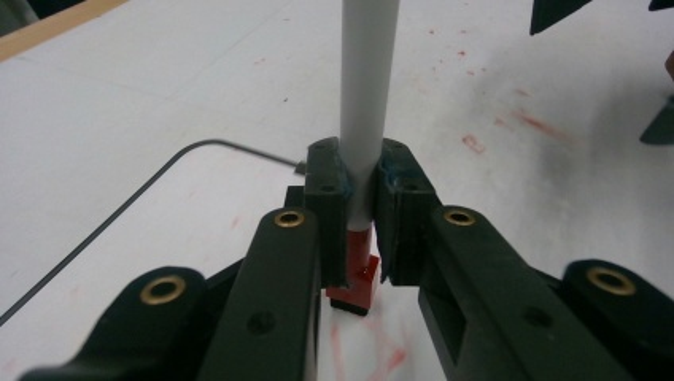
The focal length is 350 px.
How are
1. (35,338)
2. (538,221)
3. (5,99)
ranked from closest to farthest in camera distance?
(35,338) < (538,221) < (5,99)

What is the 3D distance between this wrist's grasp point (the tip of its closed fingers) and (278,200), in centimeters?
6.6

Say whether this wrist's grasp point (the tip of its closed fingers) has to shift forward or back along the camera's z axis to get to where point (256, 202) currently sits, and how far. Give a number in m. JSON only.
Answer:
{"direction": "forward", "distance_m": 0.057}

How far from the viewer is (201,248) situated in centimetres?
14.9

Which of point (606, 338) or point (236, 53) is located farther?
point (236, 53)

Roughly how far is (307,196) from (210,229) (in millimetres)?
91

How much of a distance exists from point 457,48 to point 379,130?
0.216 meters

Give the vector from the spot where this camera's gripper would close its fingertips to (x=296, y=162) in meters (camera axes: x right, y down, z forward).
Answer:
(-0.026, -0.010, 0.075)

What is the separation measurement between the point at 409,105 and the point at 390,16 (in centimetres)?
15.1

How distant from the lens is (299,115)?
215 mm

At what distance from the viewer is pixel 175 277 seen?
64mm

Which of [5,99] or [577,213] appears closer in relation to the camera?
[577,213]

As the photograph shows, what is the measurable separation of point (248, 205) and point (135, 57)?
0.620 feet

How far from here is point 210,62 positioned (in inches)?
10.20

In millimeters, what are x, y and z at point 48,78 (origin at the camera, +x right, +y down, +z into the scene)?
(-209, -81, 248)

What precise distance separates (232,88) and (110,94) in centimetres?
8.4

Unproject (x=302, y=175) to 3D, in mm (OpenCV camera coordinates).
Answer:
(-17, -8, 174)

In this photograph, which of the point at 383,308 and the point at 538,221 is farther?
the point at 538,221

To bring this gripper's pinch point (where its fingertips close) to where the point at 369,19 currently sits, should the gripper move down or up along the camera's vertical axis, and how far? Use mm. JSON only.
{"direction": "up", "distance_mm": 31}

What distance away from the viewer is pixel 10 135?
0.677 feet

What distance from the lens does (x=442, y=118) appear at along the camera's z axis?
210 millimetres

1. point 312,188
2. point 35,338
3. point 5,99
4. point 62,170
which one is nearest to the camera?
point 312,188

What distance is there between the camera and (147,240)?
152mm

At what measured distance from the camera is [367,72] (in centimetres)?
7.9

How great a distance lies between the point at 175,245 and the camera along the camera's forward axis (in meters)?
0.150

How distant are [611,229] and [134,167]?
239 millimetres

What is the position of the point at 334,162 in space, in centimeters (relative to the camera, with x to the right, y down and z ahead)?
(-0.1, -0.8, 9.5)
